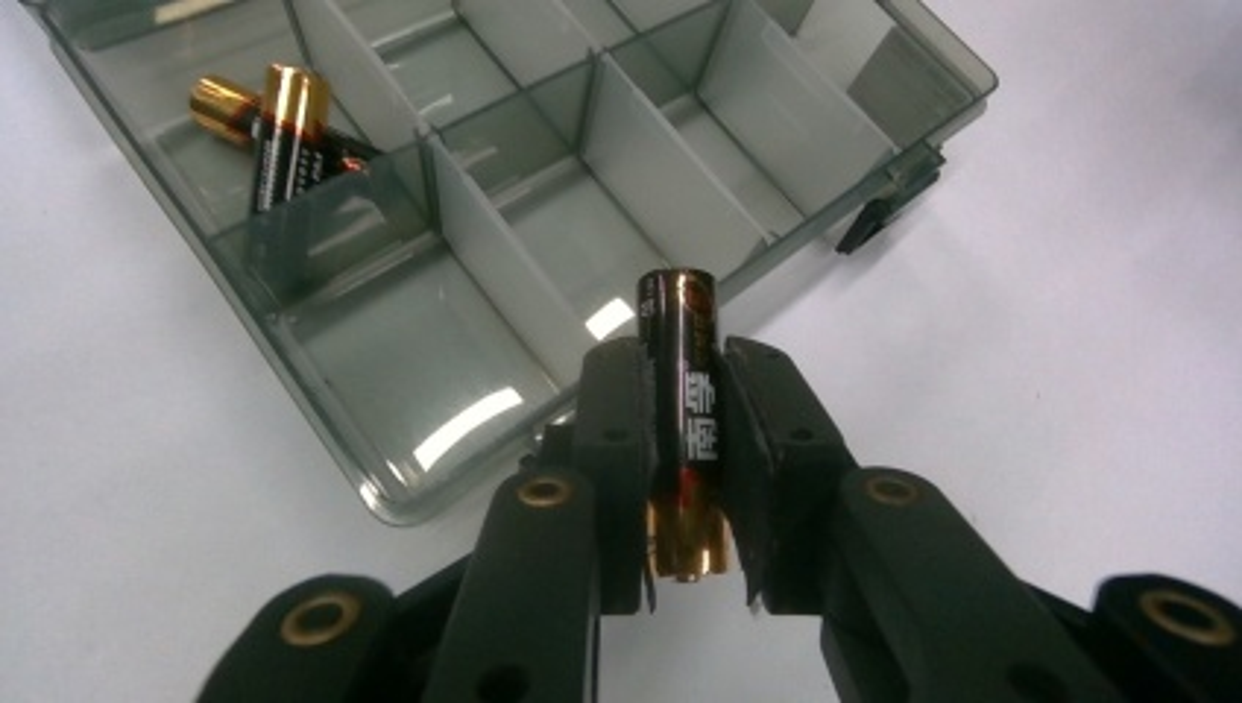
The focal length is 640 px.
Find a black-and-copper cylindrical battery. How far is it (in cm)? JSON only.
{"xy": [678, 288], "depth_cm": 10.9}
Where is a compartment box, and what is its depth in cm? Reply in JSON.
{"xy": [619, 139], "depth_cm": 16.7}
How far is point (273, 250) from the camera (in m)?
0.133
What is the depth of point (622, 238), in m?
0.184
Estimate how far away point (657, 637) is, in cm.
15.2
